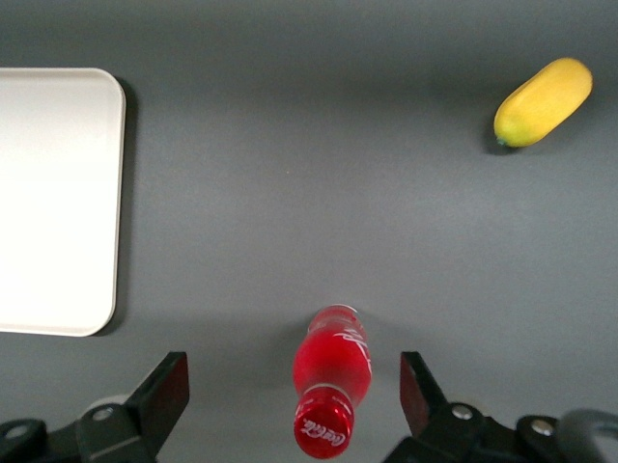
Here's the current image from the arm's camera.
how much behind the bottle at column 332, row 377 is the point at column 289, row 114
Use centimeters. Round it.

Approximately 16 cm.

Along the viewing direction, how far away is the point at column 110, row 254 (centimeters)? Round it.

Approximately 37 cm.

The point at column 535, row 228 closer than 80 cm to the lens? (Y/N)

Y.

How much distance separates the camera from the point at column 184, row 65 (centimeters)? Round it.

Approximately 37 cm.

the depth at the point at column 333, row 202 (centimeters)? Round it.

Approximately 35 cm.

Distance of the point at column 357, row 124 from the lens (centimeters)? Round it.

Approximately 35 cm.

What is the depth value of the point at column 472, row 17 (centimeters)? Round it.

Approximately 35 cm.

